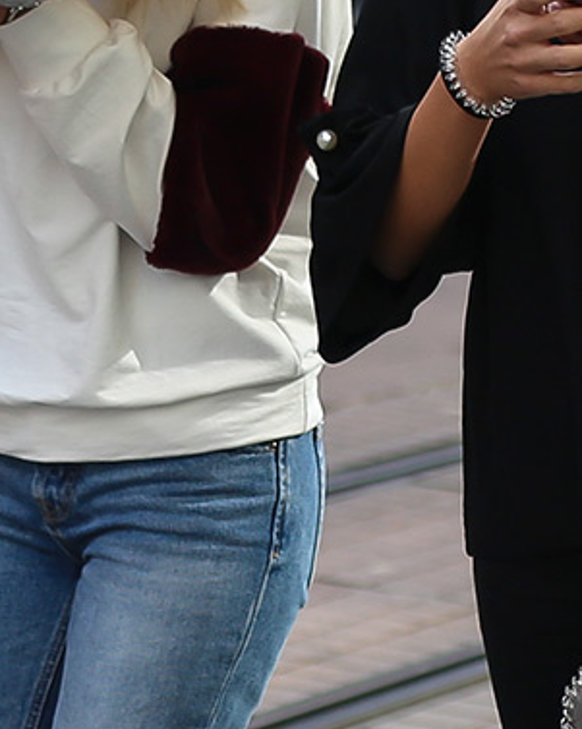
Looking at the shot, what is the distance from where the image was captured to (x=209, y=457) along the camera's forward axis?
2809 mm

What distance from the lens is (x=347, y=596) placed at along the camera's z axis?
5996 millimetres

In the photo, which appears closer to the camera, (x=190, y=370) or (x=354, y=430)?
(x=190, y=370)

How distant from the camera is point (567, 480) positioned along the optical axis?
8.59 ft

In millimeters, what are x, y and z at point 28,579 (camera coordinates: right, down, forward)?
(-263, 215, 2854)

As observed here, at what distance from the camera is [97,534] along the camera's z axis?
9.26 ft

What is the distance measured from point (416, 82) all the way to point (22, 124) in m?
0.41

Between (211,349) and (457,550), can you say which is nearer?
(211,349)

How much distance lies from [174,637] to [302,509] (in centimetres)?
22

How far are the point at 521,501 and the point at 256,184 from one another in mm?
420

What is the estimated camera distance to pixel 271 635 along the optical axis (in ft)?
9.38

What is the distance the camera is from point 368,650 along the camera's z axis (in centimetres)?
563

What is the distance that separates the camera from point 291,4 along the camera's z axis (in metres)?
2.83

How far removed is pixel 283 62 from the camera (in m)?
2.78

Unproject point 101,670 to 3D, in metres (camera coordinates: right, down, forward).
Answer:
(-0.18, 0.29, 2.74)

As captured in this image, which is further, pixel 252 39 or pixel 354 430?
pixel 354 430

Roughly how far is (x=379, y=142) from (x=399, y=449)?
458 centimetres

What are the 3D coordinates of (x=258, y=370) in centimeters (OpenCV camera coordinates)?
(-3, 1, 283)

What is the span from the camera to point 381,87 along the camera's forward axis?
8.93 feet

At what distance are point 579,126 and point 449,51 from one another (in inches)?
5.6

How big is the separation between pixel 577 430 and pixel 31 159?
630 mm
